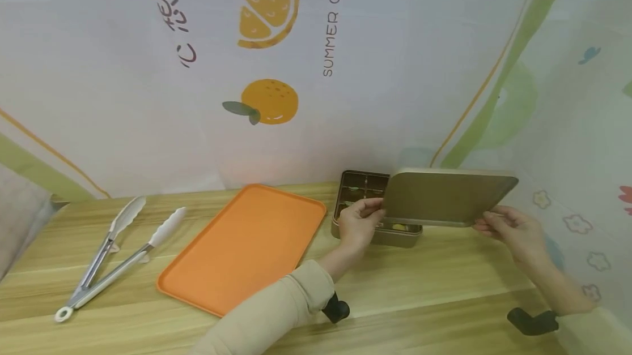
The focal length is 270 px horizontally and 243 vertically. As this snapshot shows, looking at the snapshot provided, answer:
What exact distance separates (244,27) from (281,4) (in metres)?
0.06

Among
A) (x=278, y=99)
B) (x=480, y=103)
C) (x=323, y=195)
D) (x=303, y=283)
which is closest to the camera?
(x=303, y=283)

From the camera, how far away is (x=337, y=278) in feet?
1.24

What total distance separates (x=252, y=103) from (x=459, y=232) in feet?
1.72

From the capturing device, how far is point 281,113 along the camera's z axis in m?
0.49

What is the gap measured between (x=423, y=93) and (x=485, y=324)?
0.50m

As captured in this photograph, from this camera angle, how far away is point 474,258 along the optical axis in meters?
0.53

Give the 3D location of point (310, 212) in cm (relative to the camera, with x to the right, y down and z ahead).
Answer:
(-1.0, 8.8, 60.4)

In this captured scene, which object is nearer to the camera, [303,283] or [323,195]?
[303,283]

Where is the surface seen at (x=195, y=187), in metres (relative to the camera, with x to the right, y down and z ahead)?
(-0.277, 0.026, 0.646)

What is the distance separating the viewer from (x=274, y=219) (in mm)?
588

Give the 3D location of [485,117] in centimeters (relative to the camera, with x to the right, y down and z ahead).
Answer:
(37.3, -14.7, 55.5)

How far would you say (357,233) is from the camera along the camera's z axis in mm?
414

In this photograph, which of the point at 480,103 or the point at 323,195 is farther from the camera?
the point at 323,195

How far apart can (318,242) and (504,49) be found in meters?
0.52

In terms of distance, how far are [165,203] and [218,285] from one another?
0.917ft

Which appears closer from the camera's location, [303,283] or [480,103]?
[303,283]

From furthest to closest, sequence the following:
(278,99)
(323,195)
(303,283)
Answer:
(323,195) → (278,99) → (303,283)

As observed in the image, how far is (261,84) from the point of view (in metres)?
0.44

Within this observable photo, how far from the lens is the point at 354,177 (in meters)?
0.64

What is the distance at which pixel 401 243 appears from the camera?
0.56 metres

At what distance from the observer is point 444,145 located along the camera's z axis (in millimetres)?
614

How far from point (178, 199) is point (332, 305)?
0.45 metres
